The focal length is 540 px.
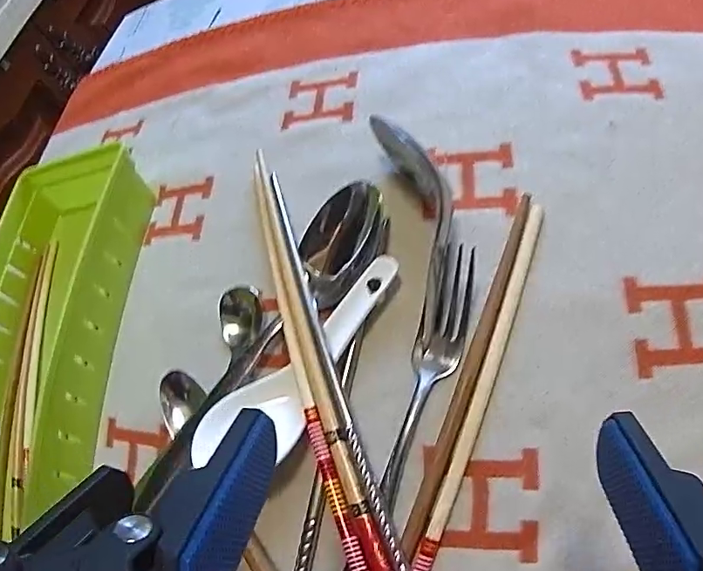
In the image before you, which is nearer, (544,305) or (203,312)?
(544,305)

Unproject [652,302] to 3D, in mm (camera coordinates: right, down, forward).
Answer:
(124, 7, 197)

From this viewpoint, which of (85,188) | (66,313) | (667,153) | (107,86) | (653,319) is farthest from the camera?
(107,86)

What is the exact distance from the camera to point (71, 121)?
0.43 meters

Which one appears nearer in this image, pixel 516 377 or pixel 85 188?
pixel 516 377

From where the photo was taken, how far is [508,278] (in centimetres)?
22.1

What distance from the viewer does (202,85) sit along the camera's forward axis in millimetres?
369

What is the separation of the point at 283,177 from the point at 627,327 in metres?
0.20

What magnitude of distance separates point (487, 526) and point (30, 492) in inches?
8.28

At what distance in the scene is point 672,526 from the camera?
71mm

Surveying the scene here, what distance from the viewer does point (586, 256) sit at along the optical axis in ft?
0.71

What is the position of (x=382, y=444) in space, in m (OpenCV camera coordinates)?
(0.012, 0.065, 0.213)

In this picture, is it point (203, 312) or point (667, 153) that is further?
point (203, 312)

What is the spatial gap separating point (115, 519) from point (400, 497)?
0.11 m

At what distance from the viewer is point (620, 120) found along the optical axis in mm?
239

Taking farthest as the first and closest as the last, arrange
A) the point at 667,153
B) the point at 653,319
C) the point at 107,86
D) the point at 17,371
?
the point at 107,86 → the point at 17,371 → the point at 667,153 → the point at 653,319

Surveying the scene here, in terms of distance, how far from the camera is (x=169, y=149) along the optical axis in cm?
34.8

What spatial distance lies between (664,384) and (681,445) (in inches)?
1.03

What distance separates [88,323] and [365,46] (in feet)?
0.78

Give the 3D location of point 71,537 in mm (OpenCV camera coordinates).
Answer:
(-79, 67, 120)

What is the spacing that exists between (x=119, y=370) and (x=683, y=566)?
0.931 ft

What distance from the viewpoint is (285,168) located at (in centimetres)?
29.8

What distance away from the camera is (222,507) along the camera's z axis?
0.09m
